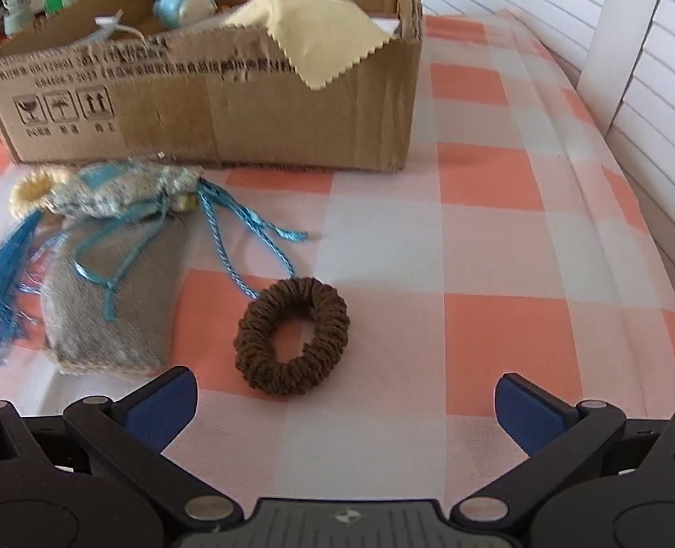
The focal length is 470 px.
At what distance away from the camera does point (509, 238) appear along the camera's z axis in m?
0.210

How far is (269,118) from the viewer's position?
0.696 ft

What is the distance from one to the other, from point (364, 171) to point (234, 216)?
72 millimetres

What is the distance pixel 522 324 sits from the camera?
0.179m

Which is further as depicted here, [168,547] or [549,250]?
[549,250]

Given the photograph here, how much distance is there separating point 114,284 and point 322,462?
0.104 m

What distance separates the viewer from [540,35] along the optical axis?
0.415 metres

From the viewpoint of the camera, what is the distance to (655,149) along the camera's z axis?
28.7 cm

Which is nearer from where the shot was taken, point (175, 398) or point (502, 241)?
point (175, 398)

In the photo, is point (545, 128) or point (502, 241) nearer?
point (502, 241)

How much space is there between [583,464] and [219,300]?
0.151m

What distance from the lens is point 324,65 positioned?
0.169m

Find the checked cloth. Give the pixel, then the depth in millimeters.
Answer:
[488,338], 175 millimeters

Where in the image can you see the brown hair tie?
(292, 336)

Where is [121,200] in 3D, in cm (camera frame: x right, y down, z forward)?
(-9.5, -3.2, 18.8)

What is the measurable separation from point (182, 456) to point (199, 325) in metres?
0.054

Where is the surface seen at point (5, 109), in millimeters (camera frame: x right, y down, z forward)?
(-195, -95, 209)

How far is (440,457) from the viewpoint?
14.5cm

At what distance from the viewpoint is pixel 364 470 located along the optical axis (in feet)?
0.468
